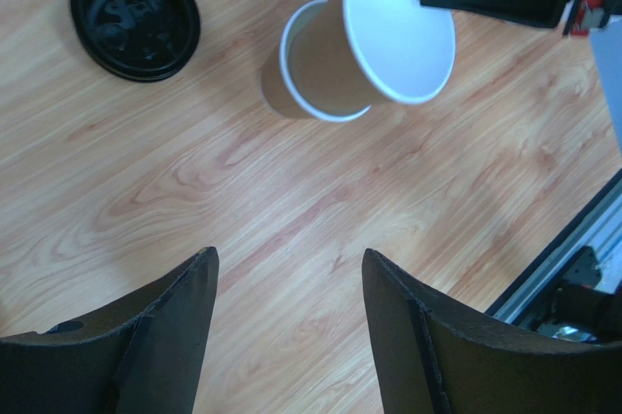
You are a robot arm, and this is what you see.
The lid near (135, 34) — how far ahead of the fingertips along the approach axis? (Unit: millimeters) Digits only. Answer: 210
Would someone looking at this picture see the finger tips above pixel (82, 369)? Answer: yes
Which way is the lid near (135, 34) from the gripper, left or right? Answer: left
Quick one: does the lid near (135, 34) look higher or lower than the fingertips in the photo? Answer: higher
